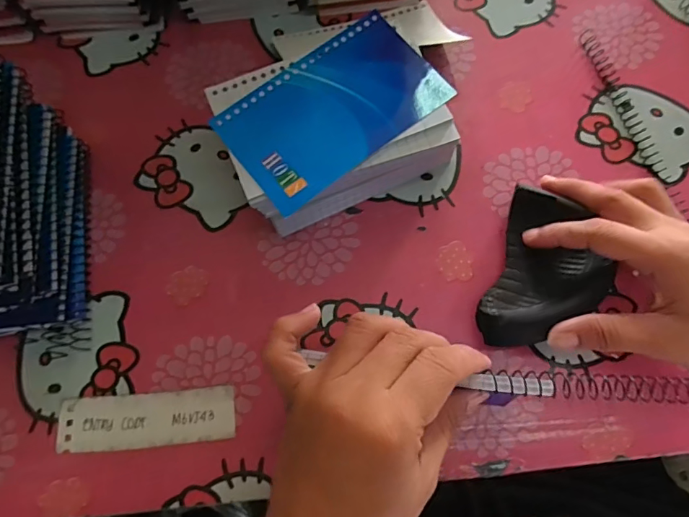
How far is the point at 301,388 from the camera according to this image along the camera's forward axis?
0.20 metres

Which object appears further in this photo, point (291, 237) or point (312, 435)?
point (291, 237)

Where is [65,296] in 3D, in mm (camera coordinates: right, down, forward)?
(-174, 24, 299)

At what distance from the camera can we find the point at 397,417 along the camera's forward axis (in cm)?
17.8

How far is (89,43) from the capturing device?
384mm

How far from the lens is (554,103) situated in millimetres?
347

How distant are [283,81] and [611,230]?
8.26 inches

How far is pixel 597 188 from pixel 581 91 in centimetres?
11.2

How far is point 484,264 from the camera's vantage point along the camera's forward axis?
0.31m

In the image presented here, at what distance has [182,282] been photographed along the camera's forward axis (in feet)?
1.04

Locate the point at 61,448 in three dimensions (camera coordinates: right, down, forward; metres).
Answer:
(-0.169, 0.114, 0.288)

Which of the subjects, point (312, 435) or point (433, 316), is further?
point (433, 316)

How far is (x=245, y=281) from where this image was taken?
31.7cm

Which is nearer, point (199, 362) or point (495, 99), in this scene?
point (199, 362)

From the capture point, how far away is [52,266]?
0.959 feet

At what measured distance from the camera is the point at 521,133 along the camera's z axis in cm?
34.1

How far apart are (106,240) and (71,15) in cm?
18.6

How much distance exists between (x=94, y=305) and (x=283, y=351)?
172mm

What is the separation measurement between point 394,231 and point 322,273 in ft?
0.19

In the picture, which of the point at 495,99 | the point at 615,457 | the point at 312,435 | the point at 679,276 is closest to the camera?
the point at 312,435

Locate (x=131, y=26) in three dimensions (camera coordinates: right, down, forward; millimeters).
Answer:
(-169, -184, 382)

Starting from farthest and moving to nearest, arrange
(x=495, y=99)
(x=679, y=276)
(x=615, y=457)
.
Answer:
(x=495, y=99) > (x=615, y=457) > (x=679, y=276)

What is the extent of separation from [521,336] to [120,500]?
0.25m
